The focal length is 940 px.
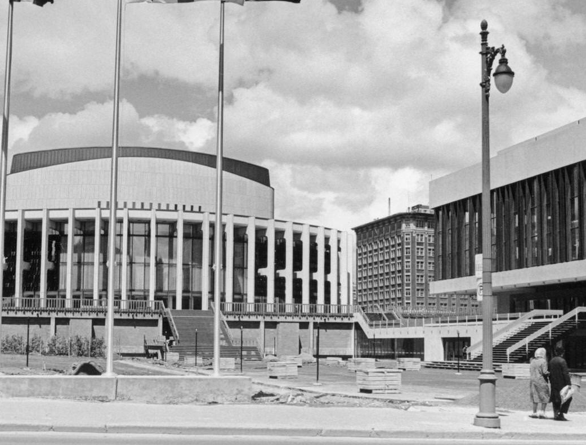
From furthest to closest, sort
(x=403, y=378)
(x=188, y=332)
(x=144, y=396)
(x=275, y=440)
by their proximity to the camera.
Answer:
(x=188, y=332)
(x=403, y=378)
(x=144, y=396)
(x=275, y=440)

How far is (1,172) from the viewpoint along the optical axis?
25.6 meters

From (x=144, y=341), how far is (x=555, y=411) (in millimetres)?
50175

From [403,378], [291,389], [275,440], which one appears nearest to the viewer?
[275,440]

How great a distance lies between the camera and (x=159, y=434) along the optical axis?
18.4 meters

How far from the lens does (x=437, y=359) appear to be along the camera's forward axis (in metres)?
70.5

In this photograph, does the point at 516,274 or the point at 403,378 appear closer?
the point at 403,378

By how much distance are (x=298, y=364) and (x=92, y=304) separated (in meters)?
34.7

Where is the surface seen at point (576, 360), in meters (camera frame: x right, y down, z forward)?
(18.72, 9.09, 63.54)

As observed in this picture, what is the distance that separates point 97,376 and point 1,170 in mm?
6319

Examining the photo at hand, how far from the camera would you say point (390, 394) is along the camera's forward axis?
32.8 m

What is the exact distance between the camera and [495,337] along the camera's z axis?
6292 cm

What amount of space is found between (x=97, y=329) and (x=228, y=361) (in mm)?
24646

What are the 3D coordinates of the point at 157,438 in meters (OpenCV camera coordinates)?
(-2.52, 4.03, 17.54)

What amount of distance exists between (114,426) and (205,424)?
1.98 metres

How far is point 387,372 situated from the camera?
32.8 metres

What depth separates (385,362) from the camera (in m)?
54.8

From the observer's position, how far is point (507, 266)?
77.4 metres

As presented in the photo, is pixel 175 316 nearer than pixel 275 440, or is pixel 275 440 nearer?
pixel 275 440

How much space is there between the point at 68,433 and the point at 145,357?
158 feet

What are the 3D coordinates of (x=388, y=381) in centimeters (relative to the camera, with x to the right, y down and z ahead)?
(328, 547, 3271)

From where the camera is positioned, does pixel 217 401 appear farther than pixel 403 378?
No

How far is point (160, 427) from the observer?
18707mm
